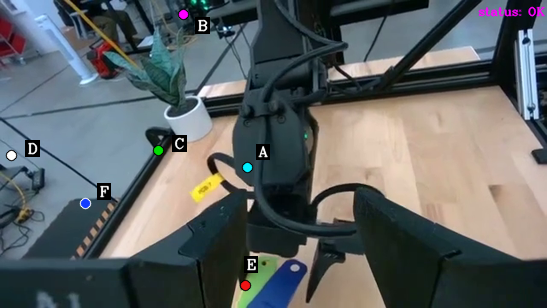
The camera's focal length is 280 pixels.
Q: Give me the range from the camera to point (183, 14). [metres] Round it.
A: 4.8 meters
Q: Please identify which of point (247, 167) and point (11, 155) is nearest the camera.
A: Point (247, 167)
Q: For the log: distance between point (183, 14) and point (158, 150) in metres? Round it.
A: 4.9 meters
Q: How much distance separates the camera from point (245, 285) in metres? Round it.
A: 0.3 meters
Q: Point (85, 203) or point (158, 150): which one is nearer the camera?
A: Point (158, 150)
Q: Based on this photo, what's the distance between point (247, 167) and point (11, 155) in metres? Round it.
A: 3.6 meters
